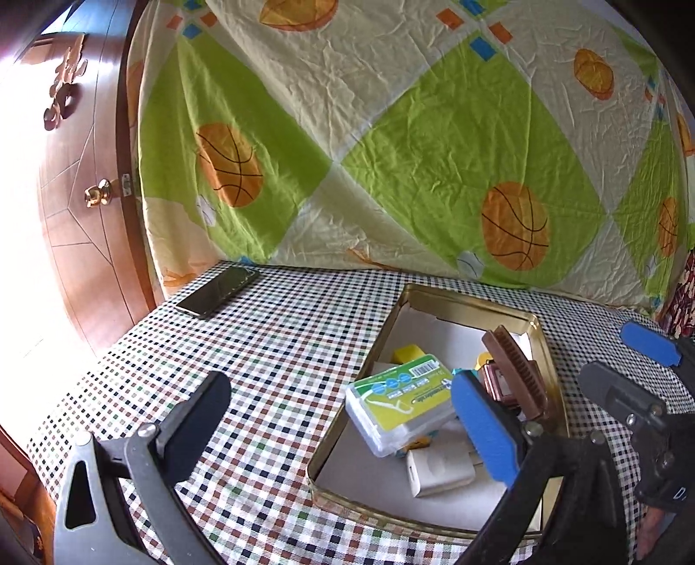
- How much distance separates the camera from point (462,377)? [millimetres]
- 97 mm
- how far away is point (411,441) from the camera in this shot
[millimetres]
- 143 mm
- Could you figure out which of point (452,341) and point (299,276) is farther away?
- point (299,276)
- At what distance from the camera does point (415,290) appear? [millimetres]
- 347 mm
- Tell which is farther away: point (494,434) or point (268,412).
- point (268,412)
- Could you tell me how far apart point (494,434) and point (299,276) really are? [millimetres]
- 434 mm
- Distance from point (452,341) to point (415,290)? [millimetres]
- 85 mm
